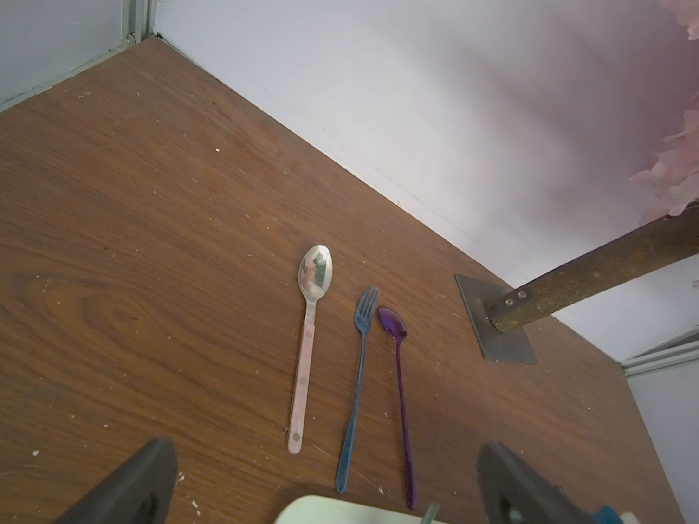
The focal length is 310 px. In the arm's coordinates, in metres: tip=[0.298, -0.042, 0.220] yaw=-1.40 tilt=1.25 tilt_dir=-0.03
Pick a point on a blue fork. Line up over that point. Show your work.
Blue fork: at (364, 321)
Where the gripper would land: (178, 517)
Gap right in the image ≈ 0.165 m
Gap up in the image ≈ 0.194 m
Image right, in the arm's axes = (cos(yaw), sin(yaw)) = (cos(-1.40), sin(-1.40)) = (0.170, -0.985)
Image up, in the arm's axes = (-sin(yaw), cos(yaw)) = (0.985, 0.170)
Move = gap right * image right + gap up * image up = 0.165 * (0.170, -0.985) + 0.194 * (0.985, 0.170) = (0.219, -0.130) m
Goal = tip + move = (0.298, -0.042) + (0.219, -0.130) = (0.517, -0.172) m
Length of the move = sqrt(0.219^2 + (-0.130)^2) = 0.255 m
Lined up to begin with (within 0.02 m)? 0.255 >= 0.02, so no
